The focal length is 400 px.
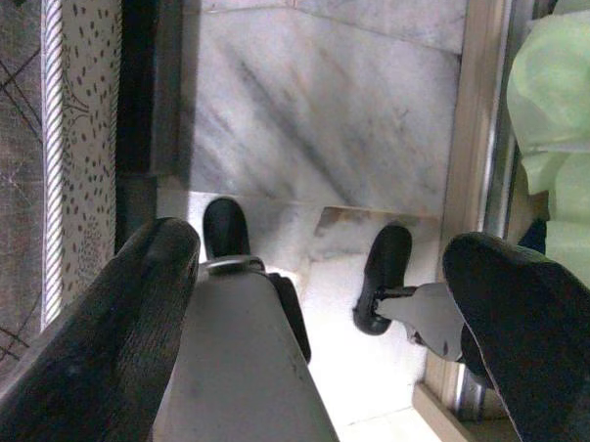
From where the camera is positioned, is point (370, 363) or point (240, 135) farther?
point (370, 363)

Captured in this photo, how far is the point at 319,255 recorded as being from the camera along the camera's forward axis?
0.681 metres

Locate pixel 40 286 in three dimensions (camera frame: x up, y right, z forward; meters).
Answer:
(-0.043, -0.167, 0.267)

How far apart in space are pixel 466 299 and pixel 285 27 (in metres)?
0.619

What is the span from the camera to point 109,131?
14.61 inches

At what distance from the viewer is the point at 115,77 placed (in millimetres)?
393

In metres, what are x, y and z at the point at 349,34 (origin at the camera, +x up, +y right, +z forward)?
(0.297, 0.088, 0.637)

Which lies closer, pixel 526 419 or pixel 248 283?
pixel 526 419

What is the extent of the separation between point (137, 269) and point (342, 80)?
629 mm

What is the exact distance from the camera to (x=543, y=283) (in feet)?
0.223

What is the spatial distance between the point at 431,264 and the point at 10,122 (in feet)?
2.145

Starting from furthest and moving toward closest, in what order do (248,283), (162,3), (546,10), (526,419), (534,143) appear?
(546,10) → (534,143) → (162,3) → (248,283) → (526,419)

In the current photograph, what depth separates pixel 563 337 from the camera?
0.202ft

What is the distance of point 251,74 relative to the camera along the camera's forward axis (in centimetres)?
62.4

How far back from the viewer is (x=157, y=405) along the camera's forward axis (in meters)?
0.077

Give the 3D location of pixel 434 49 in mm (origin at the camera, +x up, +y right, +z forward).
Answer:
(286, 234, 663)

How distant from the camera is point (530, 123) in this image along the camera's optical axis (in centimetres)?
49.7

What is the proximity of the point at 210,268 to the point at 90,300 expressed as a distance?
219mm

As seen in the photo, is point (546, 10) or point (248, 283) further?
point (546, 10)

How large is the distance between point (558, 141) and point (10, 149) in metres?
0.527

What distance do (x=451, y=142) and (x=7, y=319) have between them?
0.664 metres

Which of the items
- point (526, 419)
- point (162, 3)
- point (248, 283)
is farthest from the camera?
point (162, 3)

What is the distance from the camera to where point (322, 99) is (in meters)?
0.644
